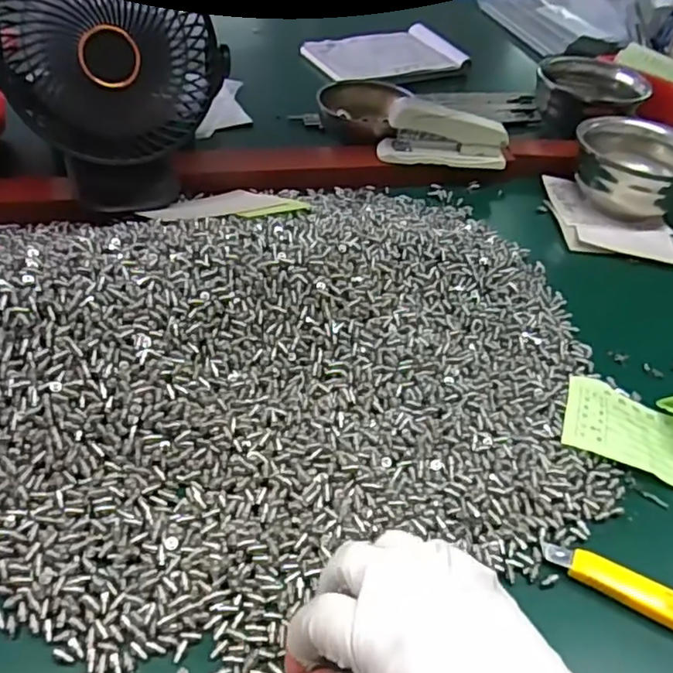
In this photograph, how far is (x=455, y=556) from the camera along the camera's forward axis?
0.271 meters

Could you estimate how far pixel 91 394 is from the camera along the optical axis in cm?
34.7

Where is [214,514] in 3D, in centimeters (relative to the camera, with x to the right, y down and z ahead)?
(-6.5, 9.5, 32.5)

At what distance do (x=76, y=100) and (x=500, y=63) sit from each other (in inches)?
33.11

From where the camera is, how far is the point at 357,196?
0.583 meters

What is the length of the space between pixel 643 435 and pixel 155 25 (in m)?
0.463

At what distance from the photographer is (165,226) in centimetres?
44.5

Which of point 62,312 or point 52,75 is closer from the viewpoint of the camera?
point 62,312

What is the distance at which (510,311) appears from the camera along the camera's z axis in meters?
0.465

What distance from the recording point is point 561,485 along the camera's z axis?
0.359 meters

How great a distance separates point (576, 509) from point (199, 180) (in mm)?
431

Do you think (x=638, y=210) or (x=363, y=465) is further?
(x=638, y=210)

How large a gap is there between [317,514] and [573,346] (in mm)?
239

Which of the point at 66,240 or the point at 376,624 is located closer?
the point at 376,624

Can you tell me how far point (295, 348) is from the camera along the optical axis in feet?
1.339

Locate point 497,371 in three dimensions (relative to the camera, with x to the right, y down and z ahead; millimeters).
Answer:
(112, 24, 423)

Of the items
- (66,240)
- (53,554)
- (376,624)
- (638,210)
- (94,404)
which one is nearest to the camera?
(376,624)

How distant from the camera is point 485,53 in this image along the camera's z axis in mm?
1086

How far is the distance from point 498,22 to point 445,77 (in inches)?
11.72

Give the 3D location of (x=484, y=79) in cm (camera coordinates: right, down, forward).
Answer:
(26.8, -46.6, 110.4)

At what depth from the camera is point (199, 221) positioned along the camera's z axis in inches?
17.90

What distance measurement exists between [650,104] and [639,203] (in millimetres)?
205

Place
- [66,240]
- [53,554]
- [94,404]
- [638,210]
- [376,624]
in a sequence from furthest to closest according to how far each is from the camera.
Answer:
[638,210] → [66,240] → [94,404] → [53,554] → [376,624]
